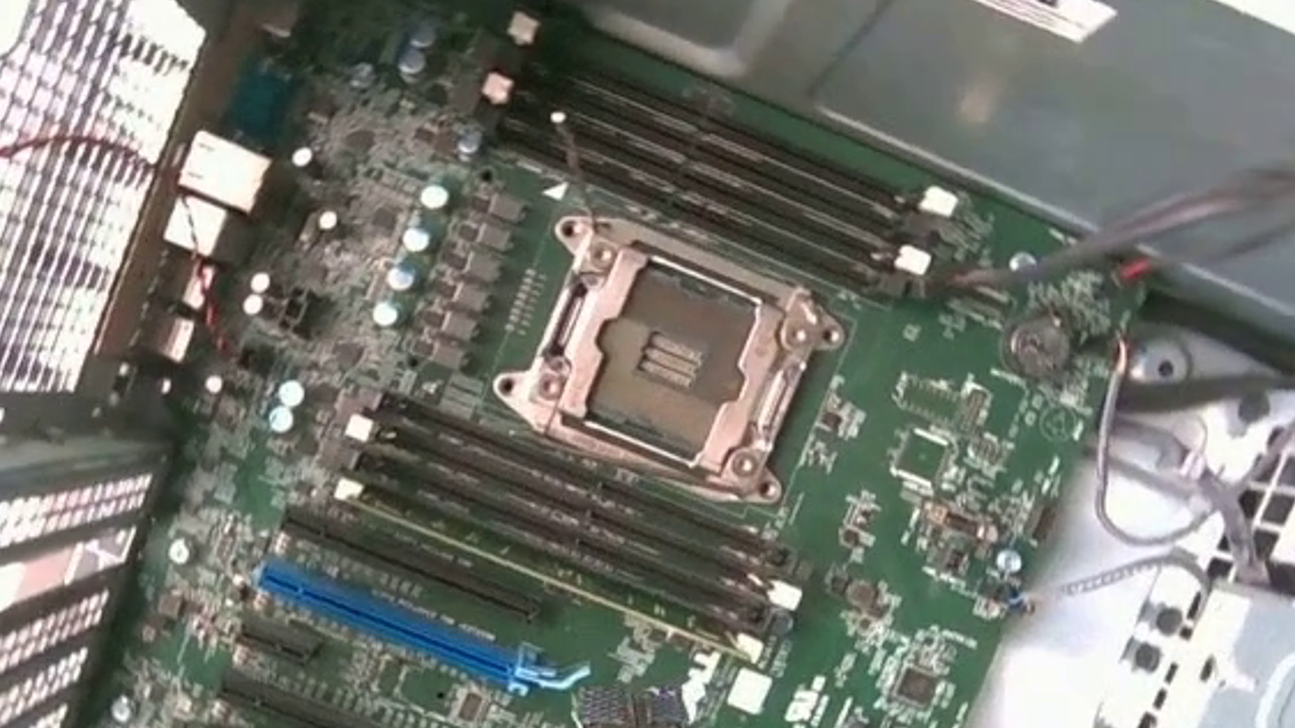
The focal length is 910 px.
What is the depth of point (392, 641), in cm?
31.2
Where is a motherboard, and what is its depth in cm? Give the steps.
Pixel: (588, 385)
Edge pixels: (175, 382), (1027, 583)
Size in pixels = √((1027 - 175)² + (583 - 382)²) = 875 px
True size ≈ 30.0 cm
Depth = focal length × true size / size in pixels = 910 × 30.0 / 875 = 31.2 cm
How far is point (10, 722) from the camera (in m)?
0.260
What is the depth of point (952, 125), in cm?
27.3
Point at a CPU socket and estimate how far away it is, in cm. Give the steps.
Pixel: (664, 369)
Edge pixels: (553, 316), (787, 407)
Size in pixels = √((787 - 553)² + (407 - 316)²) = 251 px
True size ≈ 8.4 cm
Depth = focal length × true size / size in pixels = 910 × 8.4 / 251 = 30.5 cm
